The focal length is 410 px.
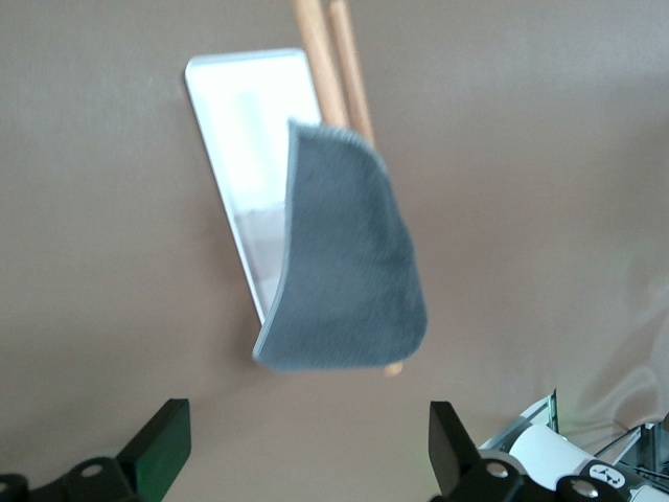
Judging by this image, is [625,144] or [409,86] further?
[625,144]

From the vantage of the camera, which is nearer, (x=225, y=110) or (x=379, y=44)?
(x=225, y=110)

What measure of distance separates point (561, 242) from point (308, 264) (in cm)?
51.5

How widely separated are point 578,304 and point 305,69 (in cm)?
57.4

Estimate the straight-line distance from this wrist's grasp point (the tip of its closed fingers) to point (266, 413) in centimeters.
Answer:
21.8

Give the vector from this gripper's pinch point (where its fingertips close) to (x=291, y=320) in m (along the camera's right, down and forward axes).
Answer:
(-0.019, -0.021, 0.092)

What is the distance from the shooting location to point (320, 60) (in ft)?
0.860

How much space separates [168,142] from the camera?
0.299 meters

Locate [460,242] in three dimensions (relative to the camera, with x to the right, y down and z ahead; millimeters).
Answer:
(147, -16, 486)

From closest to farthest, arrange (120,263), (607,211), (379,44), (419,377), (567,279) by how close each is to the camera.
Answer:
(120,263)
(379,44)
(419,377)
(567,279)
(607,211)

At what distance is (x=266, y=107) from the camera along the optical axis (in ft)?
1.102

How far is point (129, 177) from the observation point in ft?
0.940

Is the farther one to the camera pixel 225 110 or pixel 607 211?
pixel 607 211

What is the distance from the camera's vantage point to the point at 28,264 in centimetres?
25.9

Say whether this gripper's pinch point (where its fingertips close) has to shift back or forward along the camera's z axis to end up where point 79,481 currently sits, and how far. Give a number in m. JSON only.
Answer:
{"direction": "back", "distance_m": 0.066}

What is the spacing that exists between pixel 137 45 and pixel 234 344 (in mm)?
236

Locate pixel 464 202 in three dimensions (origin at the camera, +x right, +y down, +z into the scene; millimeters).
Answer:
(152, -64, 484)

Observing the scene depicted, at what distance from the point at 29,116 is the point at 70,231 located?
0.075 metres

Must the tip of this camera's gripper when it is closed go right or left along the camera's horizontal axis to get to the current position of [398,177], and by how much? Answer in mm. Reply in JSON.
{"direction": "right", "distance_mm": 74}

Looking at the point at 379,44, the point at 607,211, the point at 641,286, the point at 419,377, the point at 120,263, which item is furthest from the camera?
the point at 641,286

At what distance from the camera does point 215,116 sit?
315 mm

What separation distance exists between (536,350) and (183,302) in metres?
0.514

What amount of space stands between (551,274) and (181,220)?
1.747 ft

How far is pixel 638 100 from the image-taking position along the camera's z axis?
721 mm

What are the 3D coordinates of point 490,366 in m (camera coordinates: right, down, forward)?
(0.204, 0.148, 0.539)

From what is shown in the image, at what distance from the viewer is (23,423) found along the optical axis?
0.264 metres

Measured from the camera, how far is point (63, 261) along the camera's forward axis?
269 mm
